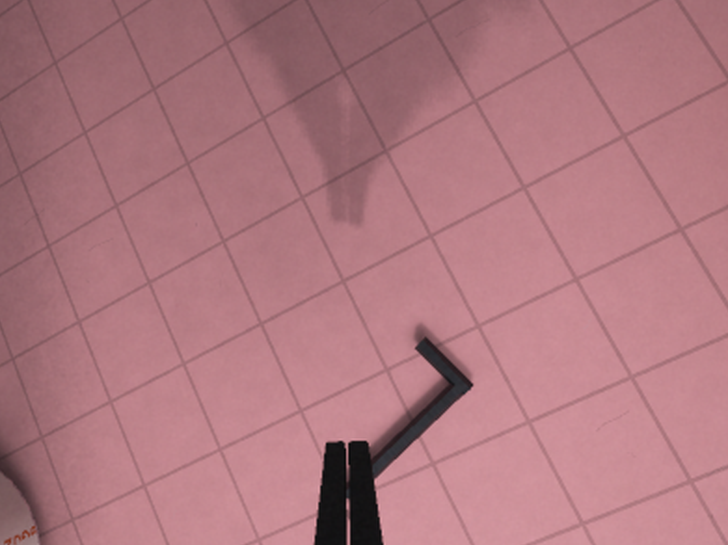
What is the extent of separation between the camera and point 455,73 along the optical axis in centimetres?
19.3

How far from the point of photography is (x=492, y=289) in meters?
0.19

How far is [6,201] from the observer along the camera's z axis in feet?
0.73

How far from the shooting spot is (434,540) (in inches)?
7.29

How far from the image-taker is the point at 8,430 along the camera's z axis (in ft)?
0.71

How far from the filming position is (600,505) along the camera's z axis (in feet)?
0.58

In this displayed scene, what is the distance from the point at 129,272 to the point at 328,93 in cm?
10.8

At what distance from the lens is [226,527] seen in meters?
0.20

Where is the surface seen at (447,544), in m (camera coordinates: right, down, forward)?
(0.029, 0.094, 0.184)

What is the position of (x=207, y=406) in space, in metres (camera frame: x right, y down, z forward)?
(-0.061, 0.052, 0.202)

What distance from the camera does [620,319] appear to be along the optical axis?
179mm

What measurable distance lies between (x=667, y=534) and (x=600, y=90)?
148mm

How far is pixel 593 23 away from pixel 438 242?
92 millimetres

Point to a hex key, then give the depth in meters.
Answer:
(427, 413), 0.183 meters

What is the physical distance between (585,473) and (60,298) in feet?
0.70
